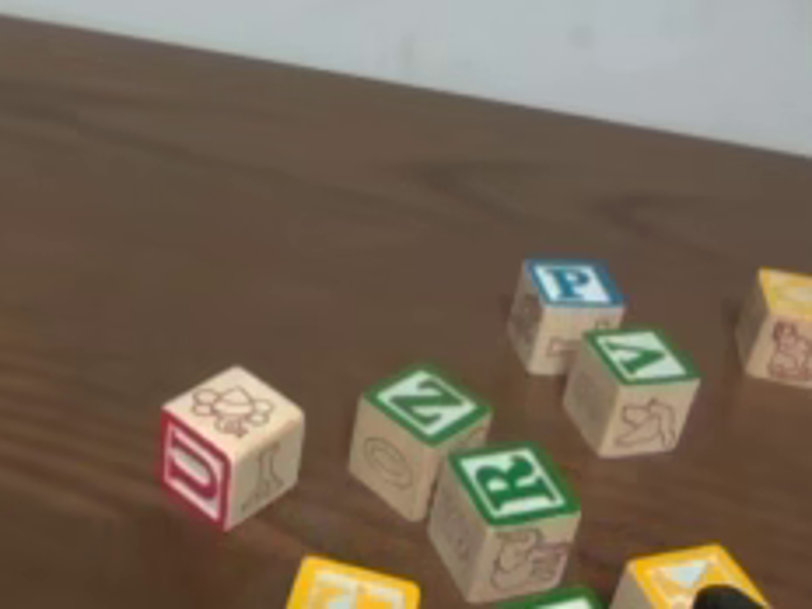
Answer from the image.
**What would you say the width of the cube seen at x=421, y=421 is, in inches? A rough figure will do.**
1

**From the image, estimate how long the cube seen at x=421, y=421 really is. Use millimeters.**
41

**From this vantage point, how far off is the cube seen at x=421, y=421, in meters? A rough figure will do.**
0.33

